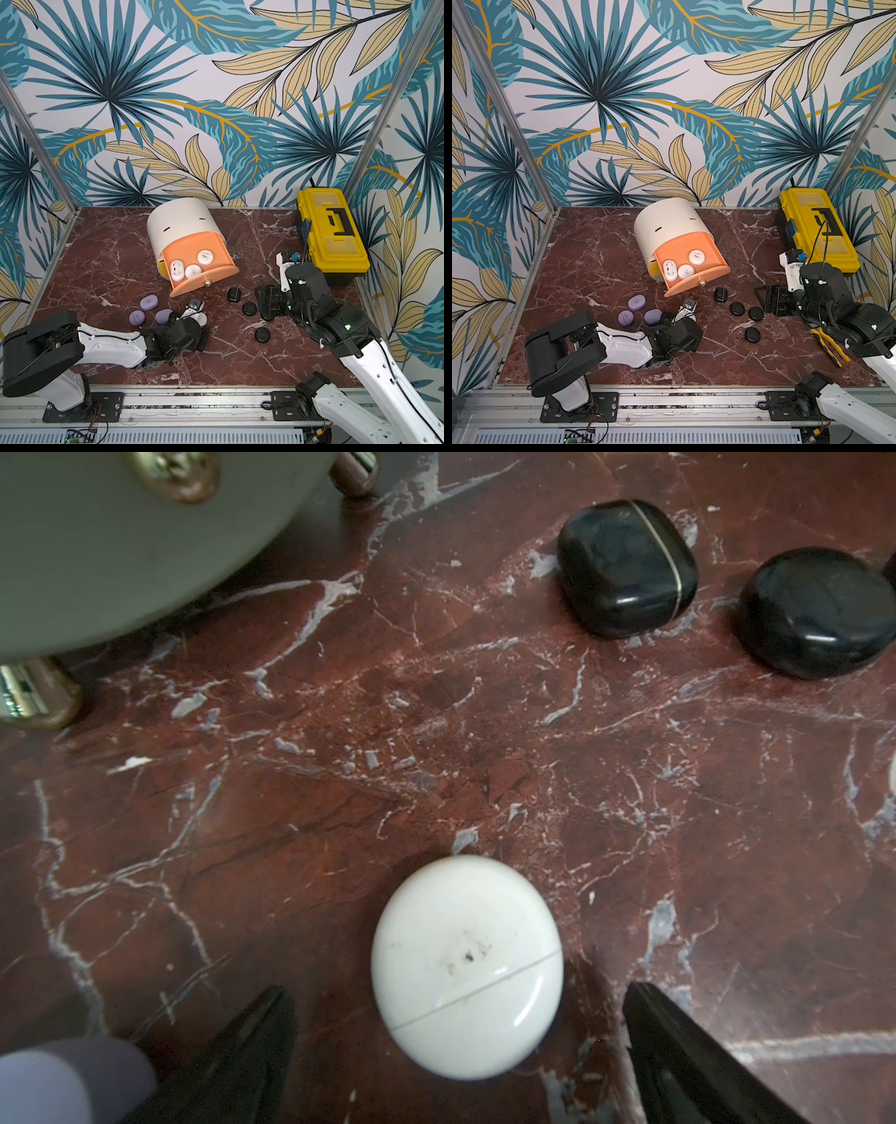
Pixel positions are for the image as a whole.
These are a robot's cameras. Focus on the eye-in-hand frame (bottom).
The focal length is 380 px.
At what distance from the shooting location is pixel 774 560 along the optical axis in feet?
0.446

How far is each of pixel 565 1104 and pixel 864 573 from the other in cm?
19.2

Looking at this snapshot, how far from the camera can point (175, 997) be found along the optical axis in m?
0.111

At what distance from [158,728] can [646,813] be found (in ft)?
0.580

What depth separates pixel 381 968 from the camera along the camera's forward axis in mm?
94

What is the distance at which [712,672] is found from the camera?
5.55 inches

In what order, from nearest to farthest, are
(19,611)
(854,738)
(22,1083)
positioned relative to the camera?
(22,1083) → (19,611) → (854,738)

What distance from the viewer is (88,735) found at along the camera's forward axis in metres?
0.143

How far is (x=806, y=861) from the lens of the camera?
11.6 centimetres

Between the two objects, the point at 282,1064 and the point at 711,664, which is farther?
the point at 711,664

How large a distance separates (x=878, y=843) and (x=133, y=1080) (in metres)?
0.222

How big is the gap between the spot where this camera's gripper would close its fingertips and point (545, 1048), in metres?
0.030

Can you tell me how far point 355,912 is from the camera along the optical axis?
0.384ft

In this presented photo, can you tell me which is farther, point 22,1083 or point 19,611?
point 19,611

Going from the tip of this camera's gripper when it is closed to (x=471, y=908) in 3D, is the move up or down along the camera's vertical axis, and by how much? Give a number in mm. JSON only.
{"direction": "up", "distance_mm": 21}

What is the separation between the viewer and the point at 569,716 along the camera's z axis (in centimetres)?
13.7

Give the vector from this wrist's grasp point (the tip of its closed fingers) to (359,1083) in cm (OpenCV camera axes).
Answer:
(-2.6, 2.4, 0.6)

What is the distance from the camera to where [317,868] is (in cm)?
12.2

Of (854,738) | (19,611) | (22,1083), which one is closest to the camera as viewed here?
(22,1083)

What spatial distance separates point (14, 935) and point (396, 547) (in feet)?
0.615

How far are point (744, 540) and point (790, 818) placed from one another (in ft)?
0.403

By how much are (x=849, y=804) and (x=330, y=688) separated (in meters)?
0.185

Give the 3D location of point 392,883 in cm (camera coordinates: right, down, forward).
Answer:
(-1.7, 2.8, 12.0)

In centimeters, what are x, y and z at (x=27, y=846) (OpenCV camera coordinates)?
(-13.9, 1.8, 12.9)

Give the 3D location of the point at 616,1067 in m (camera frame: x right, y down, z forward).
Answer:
(0.045, 0.070, 0.100)

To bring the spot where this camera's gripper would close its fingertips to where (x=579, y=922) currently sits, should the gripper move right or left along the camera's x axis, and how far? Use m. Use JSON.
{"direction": "right", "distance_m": 0.037}

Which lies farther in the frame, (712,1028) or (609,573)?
(609,573)
